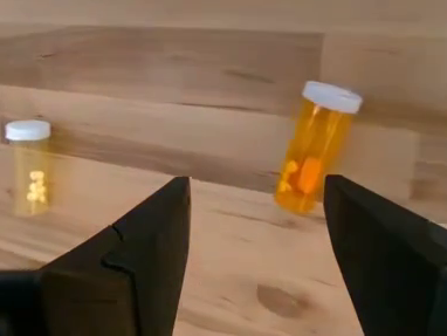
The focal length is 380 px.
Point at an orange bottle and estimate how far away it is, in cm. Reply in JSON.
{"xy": [315, 149], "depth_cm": 18.5}
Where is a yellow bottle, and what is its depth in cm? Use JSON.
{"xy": [27, 163], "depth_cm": 26.3}
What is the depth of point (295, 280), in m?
0.214
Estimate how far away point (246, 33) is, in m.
0.202
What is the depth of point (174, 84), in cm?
22.1
